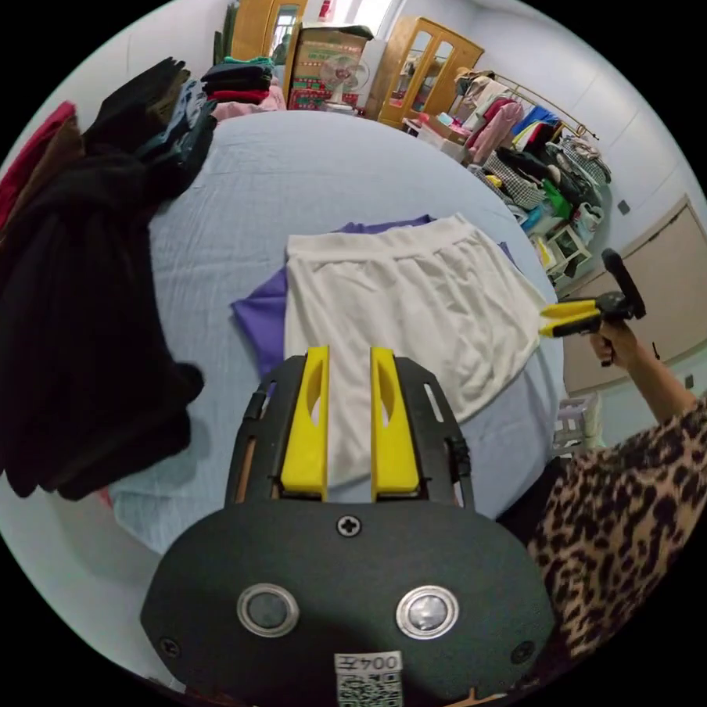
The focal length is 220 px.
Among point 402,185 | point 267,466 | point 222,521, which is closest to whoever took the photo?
point 222,521

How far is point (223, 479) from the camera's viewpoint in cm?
18.8

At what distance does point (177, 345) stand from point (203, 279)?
0.315ft

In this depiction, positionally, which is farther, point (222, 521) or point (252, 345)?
point (252, 345)

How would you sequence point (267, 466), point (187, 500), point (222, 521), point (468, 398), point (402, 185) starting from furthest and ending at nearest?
point (402, 185) > point (468, 398) > point (187, 500) > point (267, 466) > point (222, 521)

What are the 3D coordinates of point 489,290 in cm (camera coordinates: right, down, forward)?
(23.8, -11.0, 33.5)

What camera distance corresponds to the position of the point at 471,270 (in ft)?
1.118

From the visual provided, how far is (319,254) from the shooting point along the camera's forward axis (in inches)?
11.28

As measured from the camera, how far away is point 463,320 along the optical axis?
30.4cm

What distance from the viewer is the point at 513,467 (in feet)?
0.912

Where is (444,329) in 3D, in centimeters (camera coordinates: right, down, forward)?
(12.5, -3.3, 28.8)

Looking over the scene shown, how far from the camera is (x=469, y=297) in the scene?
313 millimetres

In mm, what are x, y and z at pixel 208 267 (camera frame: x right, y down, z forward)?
(-201, -121, 253)

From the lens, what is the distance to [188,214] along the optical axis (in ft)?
0.881

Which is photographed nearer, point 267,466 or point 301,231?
point 267,466

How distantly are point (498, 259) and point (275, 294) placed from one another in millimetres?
452

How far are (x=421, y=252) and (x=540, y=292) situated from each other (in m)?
0.403

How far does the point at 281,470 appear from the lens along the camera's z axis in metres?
0.063

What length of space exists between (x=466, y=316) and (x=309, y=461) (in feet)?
1.039

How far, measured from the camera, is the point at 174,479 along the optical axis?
0.558ft

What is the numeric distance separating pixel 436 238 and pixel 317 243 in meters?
0.218

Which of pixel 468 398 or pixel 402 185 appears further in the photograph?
pixel 402 185

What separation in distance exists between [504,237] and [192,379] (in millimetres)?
725
